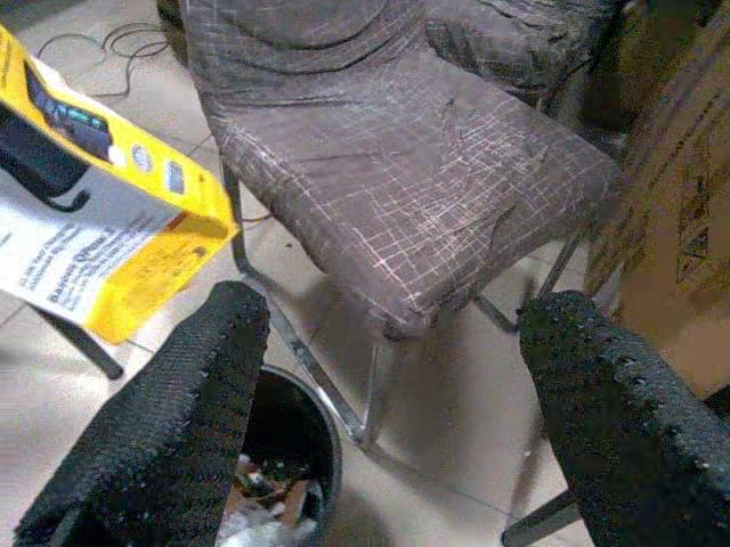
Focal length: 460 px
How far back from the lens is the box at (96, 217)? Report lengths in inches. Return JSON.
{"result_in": 8.7}

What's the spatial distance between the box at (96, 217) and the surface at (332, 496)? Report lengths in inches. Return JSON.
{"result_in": 14.5}

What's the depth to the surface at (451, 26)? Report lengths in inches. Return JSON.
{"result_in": 30.7}

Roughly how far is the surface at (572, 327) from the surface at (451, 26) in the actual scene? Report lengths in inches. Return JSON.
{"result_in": 32.4}

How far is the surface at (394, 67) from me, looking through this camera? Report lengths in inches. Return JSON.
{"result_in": 27.2}

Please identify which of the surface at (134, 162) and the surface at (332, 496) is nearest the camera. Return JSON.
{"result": "surface at (134, 162)"}

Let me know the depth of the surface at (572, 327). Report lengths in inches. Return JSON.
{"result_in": 3.3}

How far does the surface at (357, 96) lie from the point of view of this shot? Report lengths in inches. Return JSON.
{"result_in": 25.3}

